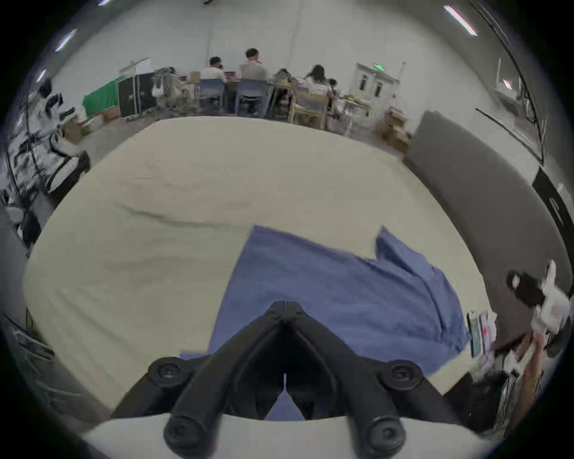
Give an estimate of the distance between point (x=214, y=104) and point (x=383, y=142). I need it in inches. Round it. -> 184 inches
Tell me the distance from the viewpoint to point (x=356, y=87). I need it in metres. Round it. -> 3.97 metres
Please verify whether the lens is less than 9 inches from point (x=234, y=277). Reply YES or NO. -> NO
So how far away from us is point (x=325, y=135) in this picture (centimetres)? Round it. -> 102 centimetres
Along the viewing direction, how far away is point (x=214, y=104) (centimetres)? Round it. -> 281 centimetres
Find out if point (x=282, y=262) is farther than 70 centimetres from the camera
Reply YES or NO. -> NO
